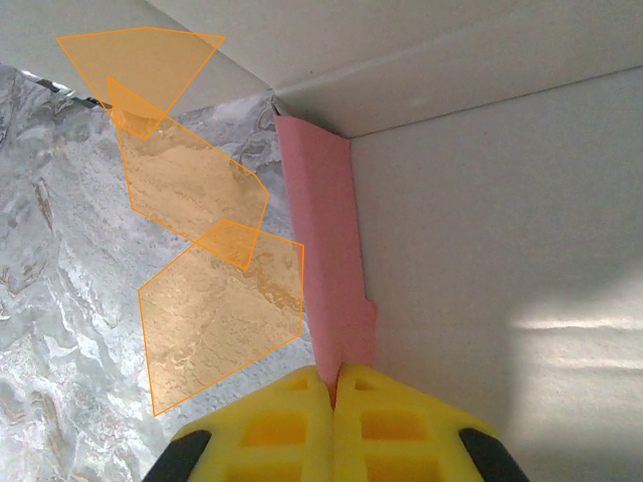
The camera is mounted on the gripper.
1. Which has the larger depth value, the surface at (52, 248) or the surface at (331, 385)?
It's the surface at (52, 248).
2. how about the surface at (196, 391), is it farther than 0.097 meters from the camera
Yes.
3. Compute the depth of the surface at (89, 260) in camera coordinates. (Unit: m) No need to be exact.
That's 0.27 meters.
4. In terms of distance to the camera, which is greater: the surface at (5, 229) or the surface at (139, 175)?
The surface at (5, 229) is the more distant one.
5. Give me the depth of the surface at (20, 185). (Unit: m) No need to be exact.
The surface at (20, 185) sits about 0.33 meters away.
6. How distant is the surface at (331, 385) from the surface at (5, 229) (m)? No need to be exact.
Just about 0.36 meters.
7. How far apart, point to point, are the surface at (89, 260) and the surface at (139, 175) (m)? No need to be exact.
0.07 meters
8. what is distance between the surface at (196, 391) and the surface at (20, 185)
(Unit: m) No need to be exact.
My estimate is 0.25 meters.
